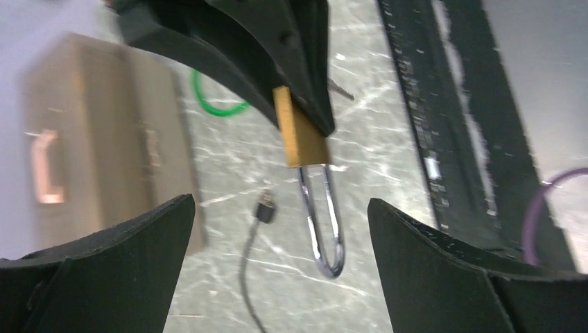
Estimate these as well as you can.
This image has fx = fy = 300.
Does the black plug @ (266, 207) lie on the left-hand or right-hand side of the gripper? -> left
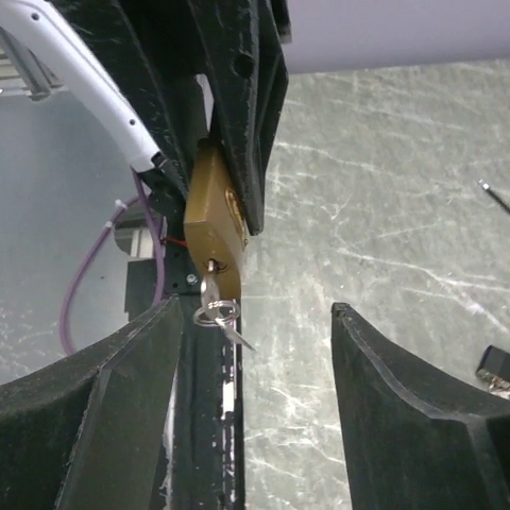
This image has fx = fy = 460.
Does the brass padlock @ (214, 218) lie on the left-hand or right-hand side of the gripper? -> left
